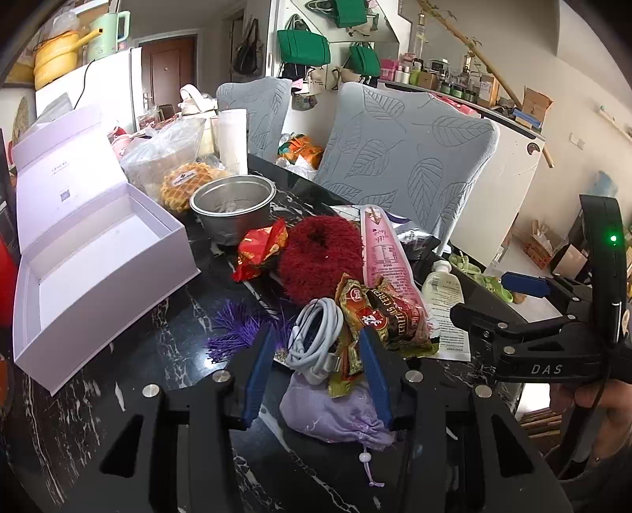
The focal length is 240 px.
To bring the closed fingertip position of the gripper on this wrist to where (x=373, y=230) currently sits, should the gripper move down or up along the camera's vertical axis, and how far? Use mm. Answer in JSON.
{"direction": "up", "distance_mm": 70}

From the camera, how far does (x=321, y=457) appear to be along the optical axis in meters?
0.119

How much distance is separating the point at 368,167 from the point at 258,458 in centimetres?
59.5

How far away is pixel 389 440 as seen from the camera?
11.0 centimetres

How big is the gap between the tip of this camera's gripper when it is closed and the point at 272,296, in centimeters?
9.4

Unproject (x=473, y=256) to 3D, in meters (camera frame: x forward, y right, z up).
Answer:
(1.384, 1.075, 0.072)

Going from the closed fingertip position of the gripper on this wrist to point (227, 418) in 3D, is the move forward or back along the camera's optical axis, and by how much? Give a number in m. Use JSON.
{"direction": "back", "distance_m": 0.072}

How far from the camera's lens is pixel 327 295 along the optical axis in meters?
0.176

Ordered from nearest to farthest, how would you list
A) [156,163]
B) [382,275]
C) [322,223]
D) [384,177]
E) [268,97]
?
1. [382,275]
2. [322,223]
3. [156,163]
4. [384,177]
5. [268,97]

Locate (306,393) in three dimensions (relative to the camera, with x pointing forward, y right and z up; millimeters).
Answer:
(119, -4, -69)

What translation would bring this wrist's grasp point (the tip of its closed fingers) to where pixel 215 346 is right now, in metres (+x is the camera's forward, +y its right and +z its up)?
(0.043, -0.078, -0.028)

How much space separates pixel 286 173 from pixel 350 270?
12.46 inches

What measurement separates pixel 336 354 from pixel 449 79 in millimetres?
1755

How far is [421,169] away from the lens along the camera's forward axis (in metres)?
0.470

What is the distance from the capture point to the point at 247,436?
4.95 inches

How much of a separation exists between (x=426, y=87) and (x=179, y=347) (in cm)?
171.7

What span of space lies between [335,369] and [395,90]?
1759mm

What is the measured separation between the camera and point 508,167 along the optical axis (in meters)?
0.954

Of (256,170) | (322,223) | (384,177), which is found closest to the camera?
(322,223)

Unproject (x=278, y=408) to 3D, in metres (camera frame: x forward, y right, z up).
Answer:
(0.143, -0.025, -0.096)

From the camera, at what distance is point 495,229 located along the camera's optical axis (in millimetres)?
1193

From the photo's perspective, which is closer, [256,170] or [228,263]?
[228,263]

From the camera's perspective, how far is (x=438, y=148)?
43.4cm

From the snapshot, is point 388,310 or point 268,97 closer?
point 388,310

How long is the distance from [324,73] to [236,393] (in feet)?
8.055

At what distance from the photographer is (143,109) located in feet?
2.168

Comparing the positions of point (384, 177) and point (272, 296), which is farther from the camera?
point (384, 177)
